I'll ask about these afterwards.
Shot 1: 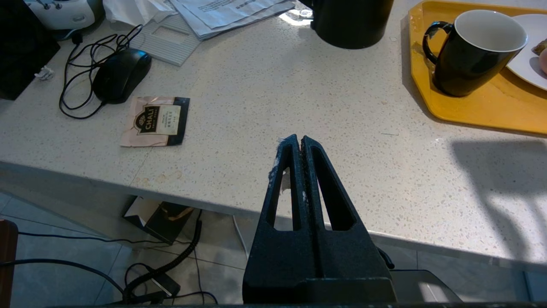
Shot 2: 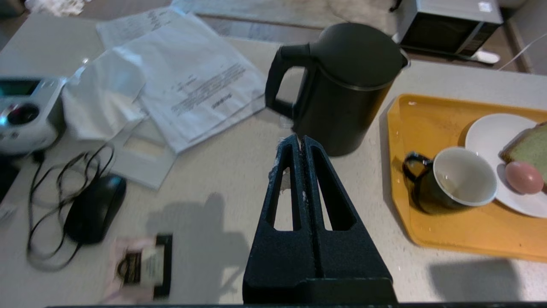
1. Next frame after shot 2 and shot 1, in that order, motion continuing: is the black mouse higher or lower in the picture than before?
higher
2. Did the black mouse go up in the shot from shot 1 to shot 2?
no
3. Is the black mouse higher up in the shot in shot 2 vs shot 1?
no
